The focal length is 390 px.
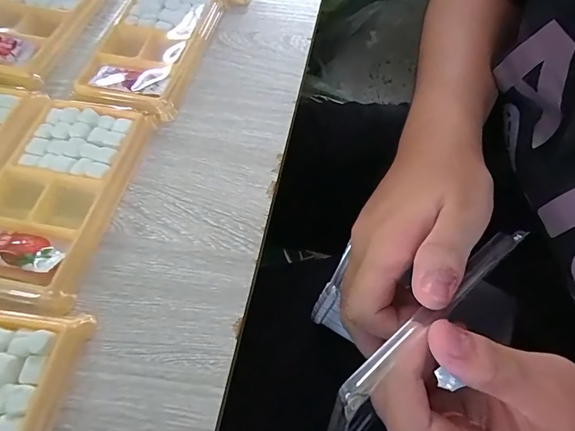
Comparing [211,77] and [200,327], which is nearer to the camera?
[200,327]

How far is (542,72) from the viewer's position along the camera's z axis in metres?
0.226

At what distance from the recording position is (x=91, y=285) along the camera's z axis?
0.226 meters

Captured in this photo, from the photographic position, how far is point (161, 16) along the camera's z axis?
0.312 m

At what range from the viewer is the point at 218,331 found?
21.2 cm

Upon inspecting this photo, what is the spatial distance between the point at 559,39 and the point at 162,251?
0.259 metres

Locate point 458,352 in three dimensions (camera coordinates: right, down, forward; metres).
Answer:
(0.068, 0.055, 0.153)

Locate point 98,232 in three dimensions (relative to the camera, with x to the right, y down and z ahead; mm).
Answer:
(-113, 10, 240)

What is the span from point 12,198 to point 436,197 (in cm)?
25.2

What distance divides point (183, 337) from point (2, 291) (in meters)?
0.101

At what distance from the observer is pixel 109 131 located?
26.2 cm

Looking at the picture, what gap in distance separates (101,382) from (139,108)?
6.76 inches

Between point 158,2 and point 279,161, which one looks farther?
point 158,2

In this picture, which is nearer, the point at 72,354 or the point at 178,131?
the point at 72,354

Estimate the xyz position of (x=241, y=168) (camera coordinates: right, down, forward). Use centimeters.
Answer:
(-3.0, -3.1, 25.7)

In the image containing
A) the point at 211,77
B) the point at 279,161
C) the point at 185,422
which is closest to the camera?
the point at 185,422

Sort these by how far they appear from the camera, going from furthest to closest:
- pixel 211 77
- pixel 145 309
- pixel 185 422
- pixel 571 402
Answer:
pixel 211 77 → pixel 145 309 → pixel 185 422 → pixel 571 402

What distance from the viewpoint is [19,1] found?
0.329 meters

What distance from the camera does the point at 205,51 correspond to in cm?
30.7

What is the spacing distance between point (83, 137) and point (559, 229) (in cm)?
30.1

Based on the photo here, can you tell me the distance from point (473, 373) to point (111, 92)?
275mm

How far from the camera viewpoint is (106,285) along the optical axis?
0.226m

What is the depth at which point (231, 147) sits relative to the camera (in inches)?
10.44
